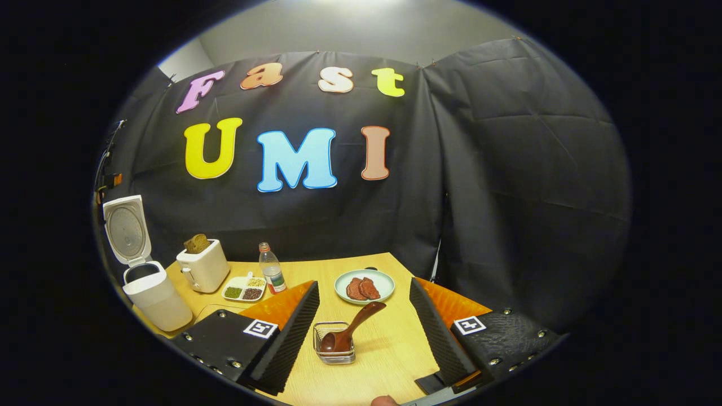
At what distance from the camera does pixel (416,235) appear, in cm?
Depth: 93.5 centimeters.
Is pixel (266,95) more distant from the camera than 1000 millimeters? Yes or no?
No.
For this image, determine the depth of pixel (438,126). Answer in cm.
Estimated at 83.7 centimeters.
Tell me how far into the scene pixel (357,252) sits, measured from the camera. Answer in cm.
It's roughly 90.4 centimeters from the lens.
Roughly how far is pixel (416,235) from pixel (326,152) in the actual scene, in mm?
It comes to 660 millimeters.
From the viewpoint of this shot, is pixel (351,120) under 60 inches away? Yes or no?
Yes.
